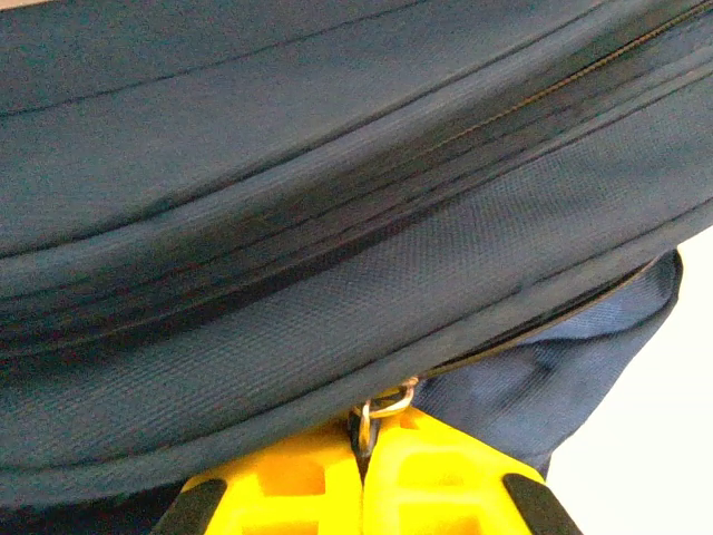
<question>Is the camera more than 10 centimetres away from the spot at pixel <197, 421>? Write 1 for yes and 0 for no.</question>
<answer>0</answer>
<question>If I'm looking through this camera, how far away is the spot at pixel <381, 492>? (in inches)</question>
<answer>2.4 inches</answer>
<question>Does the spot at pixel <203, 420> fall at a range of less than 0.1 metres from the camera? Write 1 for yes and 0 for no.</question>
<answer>1</answer>
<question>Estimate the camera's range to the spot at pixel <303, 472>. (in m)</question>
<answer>0.069 metres</answer>
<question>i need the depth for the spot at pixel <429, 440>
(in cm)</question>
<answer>7.4 centimetres</answer>
